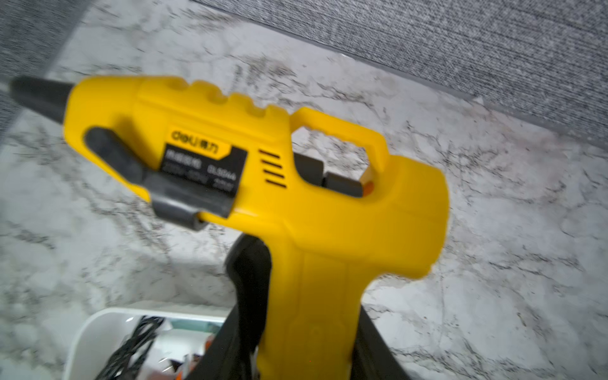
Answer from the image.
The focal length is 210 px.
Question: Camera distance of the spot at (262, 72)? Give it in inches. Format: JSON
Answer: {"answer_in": 15.2}

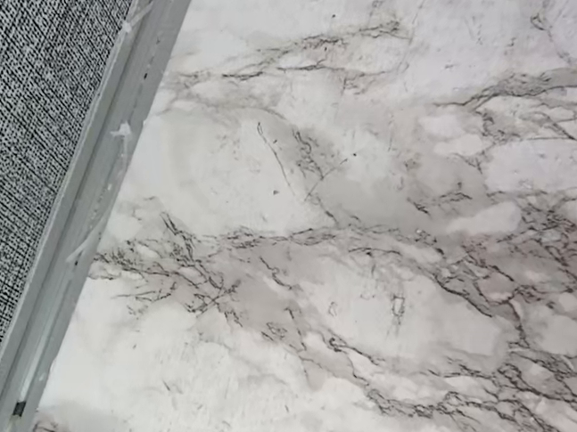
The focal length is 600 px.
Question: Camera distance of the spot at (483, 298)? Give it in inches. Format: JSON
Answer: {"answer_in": 13.4}

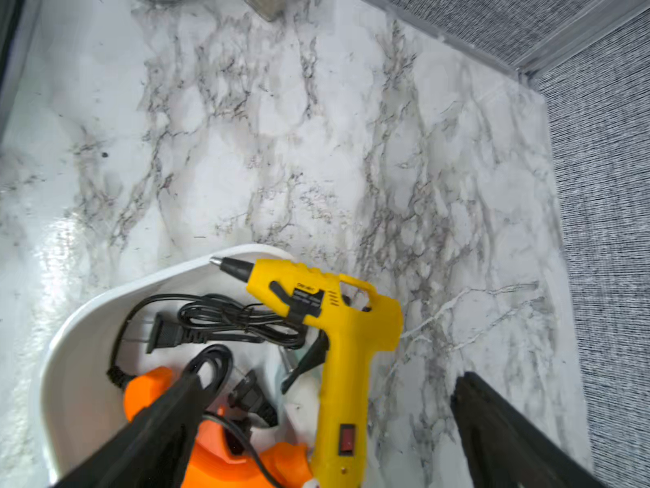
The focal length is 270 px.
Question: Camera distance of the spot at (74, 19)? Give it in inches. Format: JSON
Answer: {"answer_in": 8.9}

